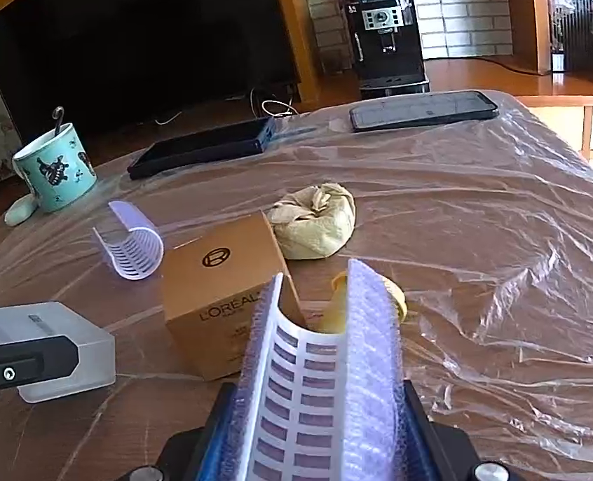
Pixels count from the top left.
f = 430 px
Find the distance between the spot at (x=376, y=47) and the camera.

127.5 centimetres.

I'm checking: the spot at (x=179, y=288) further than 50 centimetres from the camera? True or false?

false

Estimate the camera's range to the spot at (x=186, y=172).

Depth: 42.3 centimetres.

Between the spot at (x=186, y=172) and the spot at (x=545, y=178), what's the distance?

Roughly 32.6 centimetres.

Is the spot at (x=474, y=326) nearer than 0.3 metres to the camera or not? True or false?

true

